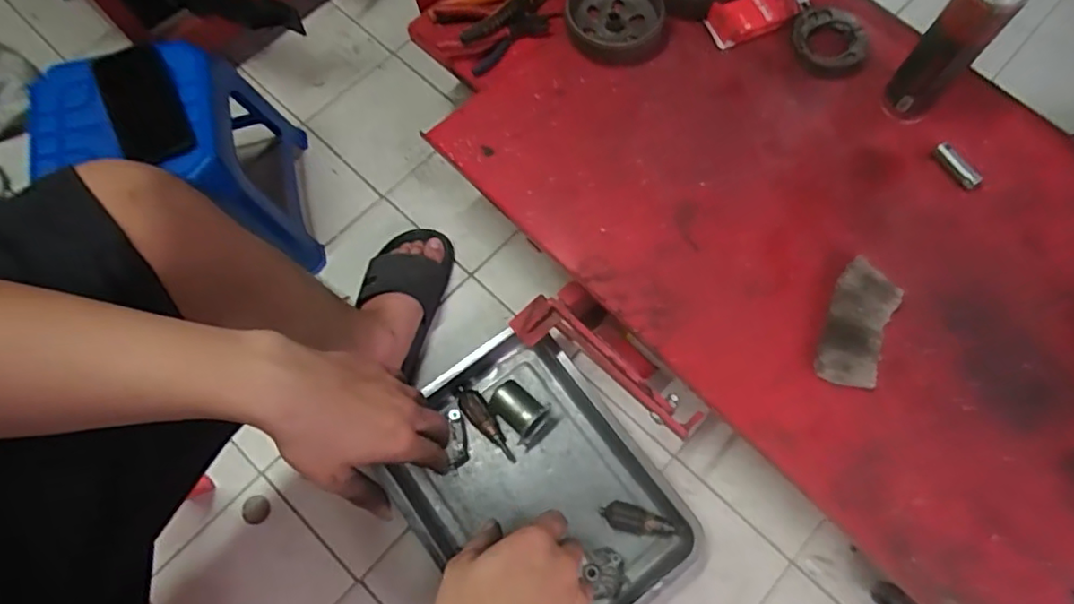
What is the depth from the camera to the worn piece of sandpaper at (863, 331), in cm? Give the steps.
Edges: (868, 261), (830, 383)
Physical size across the view ≈ 15.1 cm
Apparent size = √((868 − 830)² + (383 − 261)²) = 128 px
Focal length ≈ 610 px
Distance = focal length × physical size / apparent size = 610 × 15.1 / 128 = 72.0 cm
